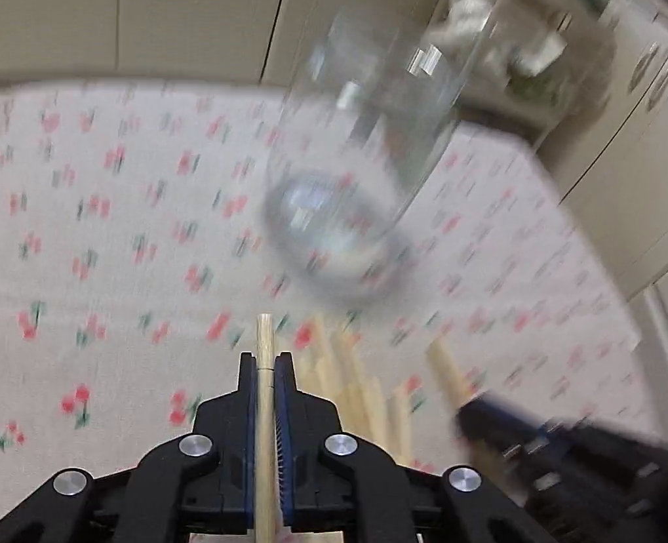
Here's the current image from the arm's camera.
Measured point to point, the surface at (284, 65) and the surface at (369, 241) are 86 centimetres apart.
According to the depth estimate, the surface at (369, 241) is 24 centimetres from the camera.
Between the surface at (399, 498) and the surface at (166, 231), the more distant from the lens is the surface at (166, 231).
